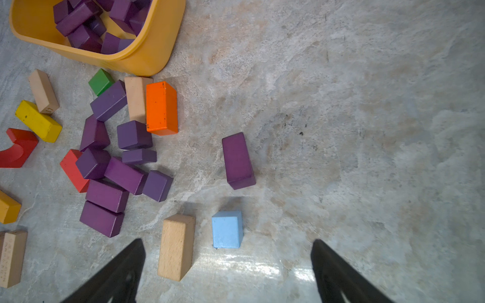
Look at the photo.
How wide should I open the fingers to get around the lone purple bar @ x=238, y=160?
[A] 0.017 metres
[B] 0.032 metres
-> B
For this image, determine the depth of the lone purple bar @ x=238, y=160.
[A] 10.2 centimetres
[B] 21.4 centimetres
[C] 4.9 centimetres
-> B
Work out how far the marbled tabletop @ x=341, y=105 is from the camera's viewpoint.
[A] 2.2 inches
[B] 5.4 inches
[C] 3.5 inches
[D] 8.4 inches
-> D
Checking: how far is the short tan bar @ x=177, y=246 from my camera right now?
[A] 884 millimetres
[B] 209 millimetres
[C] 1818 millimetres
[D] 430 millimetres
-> B
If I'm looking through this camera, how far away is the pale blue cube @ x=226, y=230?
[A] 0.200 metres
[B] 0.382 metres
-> A
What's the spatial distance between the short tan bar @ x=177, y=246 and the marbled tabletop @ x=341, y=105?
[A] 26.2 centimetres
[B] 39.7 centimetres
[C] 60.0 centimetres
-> A
